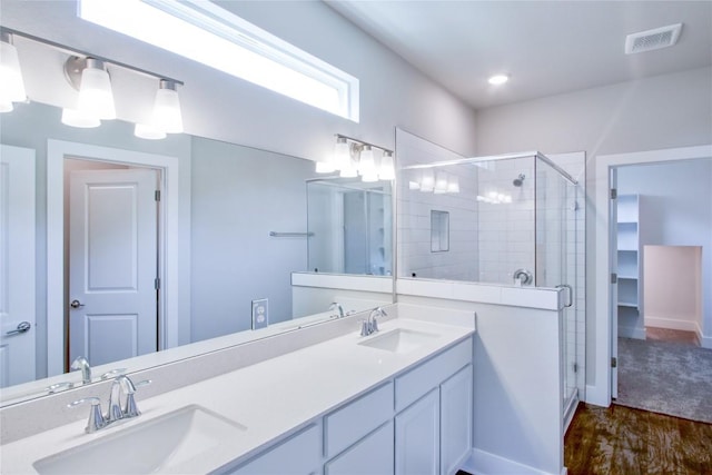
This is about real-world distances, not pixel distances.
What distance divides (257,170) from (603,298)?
300cm

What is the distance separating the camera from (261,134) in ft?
6.10

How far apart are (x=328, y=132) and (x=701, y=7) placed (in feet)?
7.15

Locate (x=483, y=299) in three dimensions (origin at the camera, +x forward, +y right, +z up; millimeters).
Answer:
(2312, 763, -373)

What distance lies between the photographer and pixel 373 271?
2.56 meters

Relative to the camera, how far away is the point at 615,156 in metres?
3.18

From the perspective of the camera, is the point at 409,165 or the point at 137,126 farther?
the point at 409,165

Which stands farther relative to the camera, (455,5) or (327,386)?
(455,5)

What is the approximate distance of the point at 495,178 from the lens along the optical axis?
3.45m

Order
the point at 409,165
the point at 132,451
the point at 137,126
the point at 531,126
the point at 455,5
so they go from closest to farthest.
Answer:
the point at 132,451
the point at 137,126
the point at 455,5
the point at 409,165
the point at 531,126

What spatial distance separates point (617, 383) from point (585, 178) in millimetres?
1964

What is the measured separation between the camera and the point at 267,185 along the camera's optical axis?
1889 millimetres

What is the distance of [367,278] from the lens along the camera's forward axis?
8.27 feet

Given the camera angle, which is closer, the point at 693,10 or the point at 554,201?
the point at 693,10

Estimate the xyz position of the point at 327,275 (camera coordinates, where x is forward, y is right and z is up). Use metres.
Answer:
(2.21, -0.16, -0.22)

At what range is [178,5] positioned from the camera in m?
1.53

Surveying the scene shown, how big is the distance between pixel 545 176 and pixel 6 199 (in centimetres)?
286

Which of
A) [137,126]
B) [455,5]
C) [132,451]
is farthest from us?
[455,5]

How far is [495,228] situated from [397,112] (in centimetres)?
147

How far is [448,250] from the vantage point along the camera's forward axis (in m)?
3.24

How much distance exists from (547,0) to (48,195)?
2467 mm

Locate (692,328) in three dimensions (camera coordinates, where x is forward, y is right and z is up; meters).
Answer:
(5.30, 4.62, -1.25)

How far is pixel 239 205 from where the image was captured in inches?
68.5
